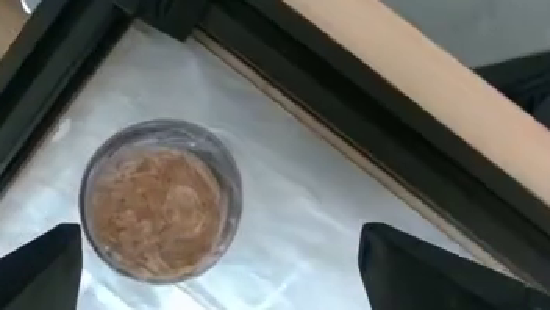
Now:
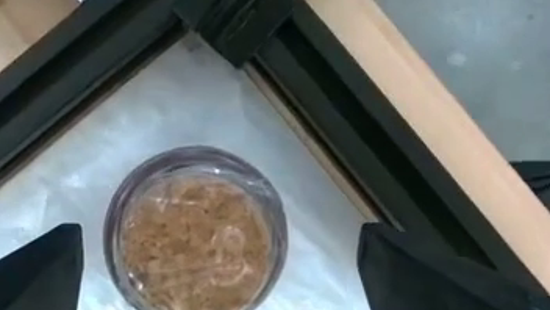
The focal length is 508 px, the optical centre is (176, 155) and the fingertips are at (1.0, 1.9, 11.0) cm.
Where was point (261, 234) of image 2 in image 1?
[209, 186]
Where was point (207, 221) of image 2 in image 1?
[159, 186]
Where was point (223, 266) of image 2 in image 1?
[183, 221]
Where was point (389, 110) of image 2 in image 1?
[335, 47]
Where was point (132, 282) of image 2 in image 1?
[109, 254]
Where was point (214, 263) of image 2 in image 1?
[175, 221]
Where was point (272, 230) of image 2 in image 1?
[219, 181]
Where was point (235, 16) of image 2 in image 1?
out of view
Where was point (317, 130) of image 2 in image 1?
[273, 80]
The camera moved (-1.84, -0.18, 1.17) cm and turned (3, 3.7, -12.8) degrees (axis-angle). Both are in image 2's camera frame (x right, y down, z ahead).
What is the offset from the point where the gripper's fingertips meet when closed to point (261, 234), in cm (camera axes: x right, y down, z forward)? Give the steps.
Same point in image 1: (209, 186)
Lens distortion: small
With the camera's turn undone = (209, 186) rotated by (-3, -3.7, 12.8) degrees = (166, 215)
Parallax in x = 166 − 261 = -95 px
Pixels from centre = 166 − 176 = -10 px
Depth = (focal length × move right − pixels from centre × move ahead) / parallax = (508 × (-1.84) − (-10) × 1.17) / (-95) = (-934.72 − (-11.7)) / (-95) = -923.02 / (-95) = 9.7 cm
Right of the camera = (x − centre x) × depth / focal length = (261 − 176) × 9.7 / 508 = 1.6 cm
Down from the camera = (y − centre y) × depth / focal length = (234 − 155) × 9.7 / 508 = 1.5 cm
Offset = (right, down, depth) − fingertips = (1.6, 1.5, 9.7) − (1.0, 1.9, 11.0) = (0.6, -0.4, -1.3) cm
Between the fingers? yes
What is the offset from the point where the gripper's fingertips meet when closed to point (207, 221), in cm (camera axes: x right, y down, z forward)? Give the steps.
Same point in image 1: (159, 186)
Lens distortion: small
With the camera's turn undone = (159, 186) rotated by (-3, -3.7, 12.8) degrees = (117, 205)
Parallax in x = 117 − 207 = -90 px
Pixels from centre = 117 − 176 = -59 px
Depth = (focal length × move right − pixels from centre × move ahead) / parallax = (508 × (-1.84) − (-59) × 1.17) / (-90) = (-934.72 − (-69.03)) / (-90) = -865.69 / (-90) = 9.6 cm
Right of the camera = (x − centre x) × depth / focal length = (207 − 176) × 9.6 / 508 = 0.6 cm
Down from the camera = (y − centre y) × depth / focal length = (221 − 155) × 9.6 / 508 = 1.2 cm
Offset = (right, down, depth) − fingertips = (0.6, 1.2, 9.6) − (1.0, 1.9, 11.0) = (-0.4, -0.7, -1.4) cm
Between the fingers? maybe
